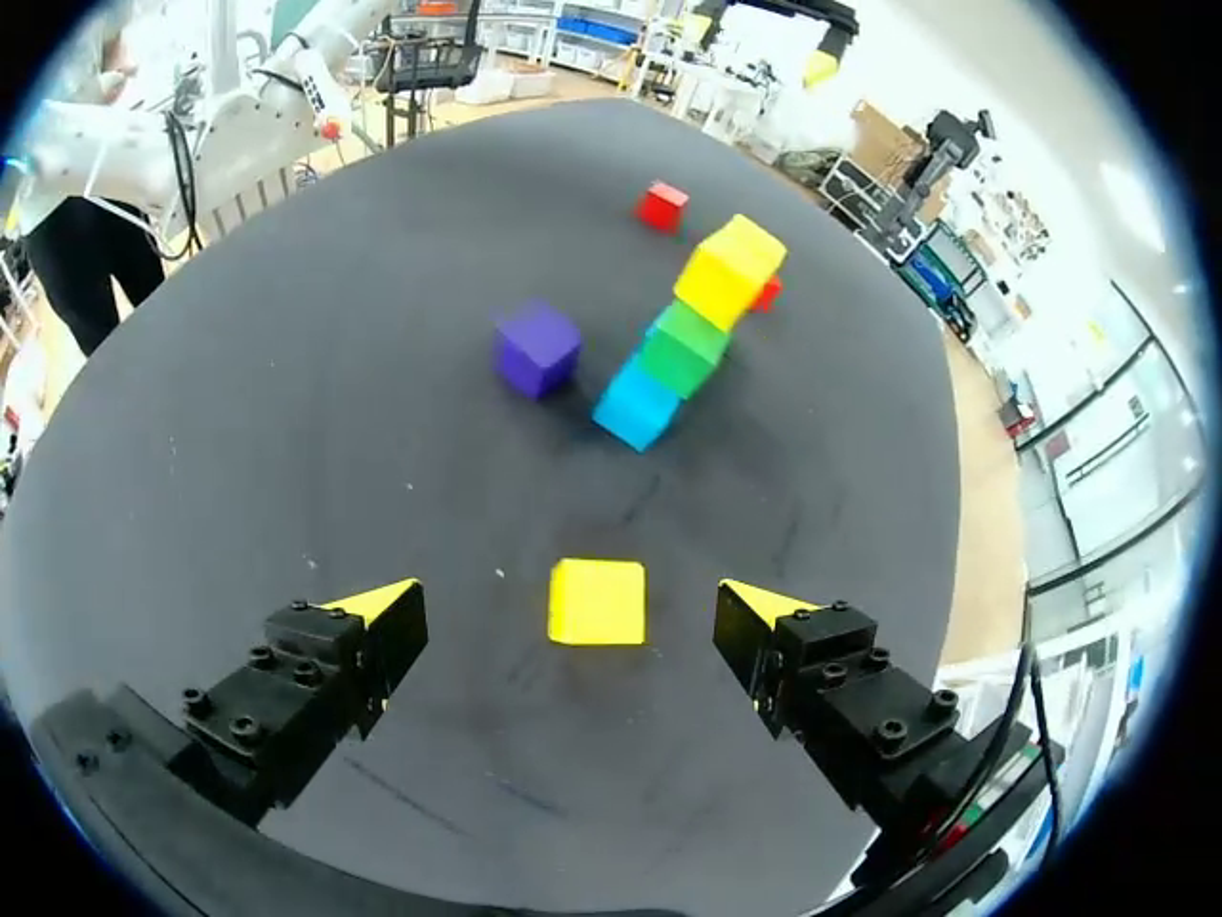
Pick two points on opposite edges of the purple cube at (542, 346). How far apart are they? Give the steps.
Actual size ≈ 4.3 cm
Edge pixels: (500, 373), (575, 326)
Size in pixels = sqrt((575 - 500)^2 + (373 - 326)^2) = 89 px
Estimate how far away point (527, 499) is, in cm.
17.8
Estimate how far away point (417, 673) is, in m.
0.13
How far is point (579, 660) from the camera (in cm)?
15.2
